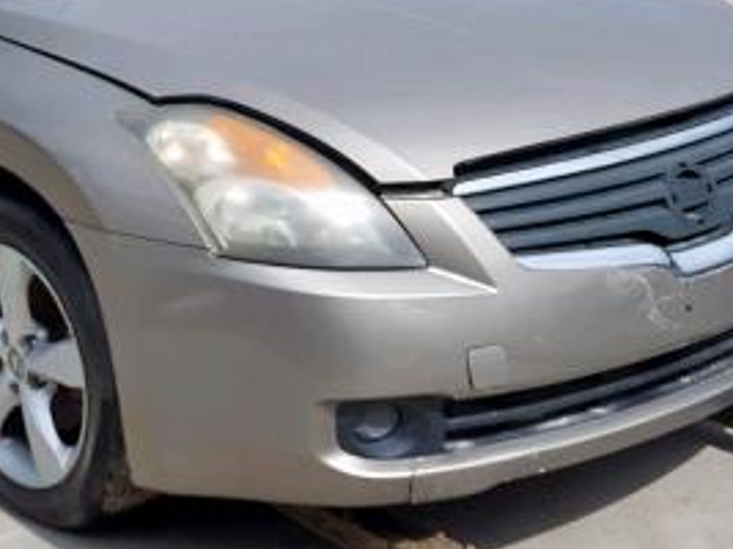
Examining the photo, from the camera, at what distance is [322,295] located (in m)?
3.22

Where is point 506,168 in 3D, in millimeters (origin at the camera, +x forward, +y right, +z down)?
(3364, 260, -198)

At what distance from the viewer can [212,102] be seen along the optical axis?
3424 mm

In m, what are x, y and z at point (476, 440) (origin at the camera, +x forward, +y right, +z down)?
(3.39, 0.20, 0.31)

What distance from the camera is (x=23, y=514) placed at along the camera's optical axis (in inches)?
153

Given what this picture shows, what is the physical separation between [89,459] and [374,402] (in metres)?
0.68

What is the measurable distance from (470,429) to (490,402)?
0.06 m

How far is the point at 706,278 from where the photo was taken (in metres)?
3.54

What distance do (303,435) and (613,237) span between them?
0.70 metres

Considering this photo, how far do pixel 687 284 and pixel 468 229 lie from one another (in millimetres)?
491

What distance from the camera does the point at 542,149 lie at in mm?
3393

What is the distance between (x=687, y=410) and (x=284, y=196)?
0.94 meters

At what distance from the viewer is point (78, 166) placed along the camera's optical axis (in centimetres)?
345

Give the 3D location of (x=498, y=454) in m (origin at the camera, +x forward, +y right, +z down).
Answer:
(3.37, 0.24, 0.33)

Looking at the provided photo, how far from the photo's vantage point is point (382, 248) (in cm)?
326

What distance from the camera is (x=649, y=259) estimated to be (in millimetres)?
3438

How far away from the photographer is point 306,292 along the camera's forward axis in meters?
3.22

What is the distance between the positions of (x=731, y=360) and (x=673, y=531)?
1.28 feet
